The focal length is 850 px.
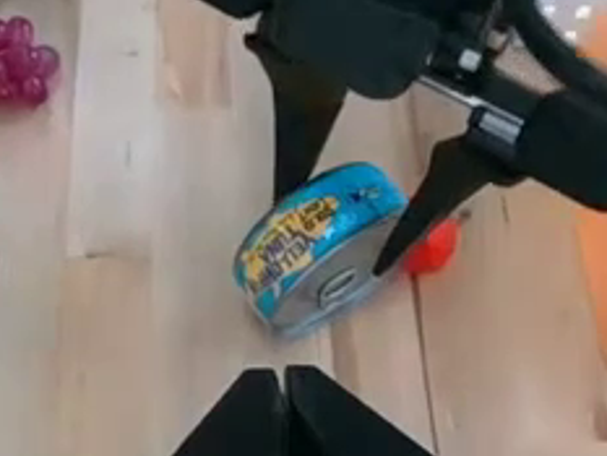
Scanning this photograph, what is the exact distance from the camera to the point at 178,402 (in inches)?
15.35

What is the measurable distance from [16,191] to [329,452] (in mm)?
385

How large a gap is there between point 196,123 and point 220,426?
0.39 m

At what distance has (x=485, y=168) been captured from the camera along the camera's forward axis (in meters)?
0.31

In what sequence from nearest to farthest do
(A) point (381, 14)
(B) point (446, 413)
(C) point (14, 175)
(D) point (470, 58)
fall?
1. (A) point (381, 14)
2. (D) point (470, 58)
3. (B) point (446, 413)
4. (C) point (14, 175)

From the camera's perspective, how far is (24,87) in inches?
17.55

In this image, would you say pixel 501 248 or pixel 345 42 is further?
pixel 501 248

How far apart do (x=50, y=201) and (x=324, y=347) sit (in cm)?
16.0

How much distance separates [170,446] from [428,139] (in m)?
0.22

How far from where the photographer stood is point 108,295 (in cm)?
41.1

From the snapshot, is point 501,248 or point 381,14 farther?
point 501,248

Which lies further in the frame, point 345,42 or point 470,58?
point 470,58

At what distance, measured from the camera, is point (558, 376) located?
0.42m

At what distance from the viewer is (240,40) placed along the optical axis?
0.50m

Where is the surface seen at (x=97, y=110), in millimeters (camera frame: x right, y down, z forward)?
(-115, -65, 464)

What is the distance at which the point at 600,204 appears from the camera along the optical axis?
0.29 metres

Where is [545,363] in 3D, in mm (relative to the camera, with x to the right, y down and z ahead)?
(117, 67, 425)

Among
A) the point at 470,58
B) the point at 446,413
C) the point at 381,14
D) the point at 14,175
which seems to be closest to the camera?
the point at 381,14

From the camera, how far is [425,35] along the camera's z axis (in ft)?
0.85

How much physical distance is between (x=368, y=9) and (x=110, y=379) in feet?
0.71

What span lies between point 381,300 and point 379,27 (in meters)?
0.19

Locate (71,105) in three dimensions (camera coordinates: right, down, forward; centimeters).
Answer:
(-12.9, -6.8, 46.3)

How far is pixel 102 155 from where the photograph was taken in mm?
450
